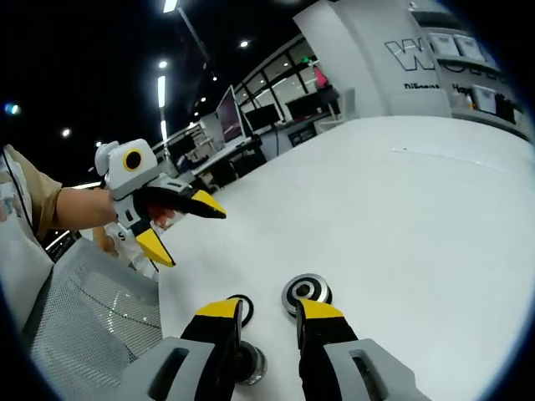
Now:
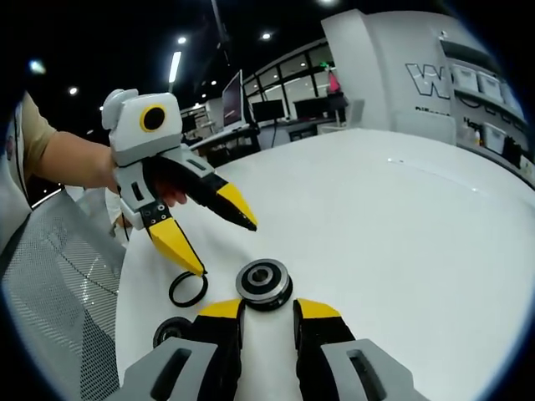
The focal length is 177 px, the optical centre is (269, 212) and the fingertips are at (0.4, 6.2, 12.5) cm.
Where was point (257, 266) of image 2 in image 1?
[300, 282]
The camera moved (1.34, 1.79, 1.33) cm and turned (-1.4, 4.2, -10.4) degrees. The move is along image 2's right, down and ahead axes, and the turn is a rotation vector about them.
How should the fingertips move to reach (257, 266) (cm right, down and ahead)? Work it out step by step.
Match in image 1: (300, 282)
Lens distortion: too large to triangulate
Depth by eye: about 13.7 cm
Right of the camera: about -0.9 cm
Down from the camera: about 4.4 cm
Offset = (right, down, depth) - fingertips = (-0.9, 4.4, 13.7) - (0.4, 6.2, 12.5) = (-1.3, -1.8, 1.2) cm
Between the fingers? no
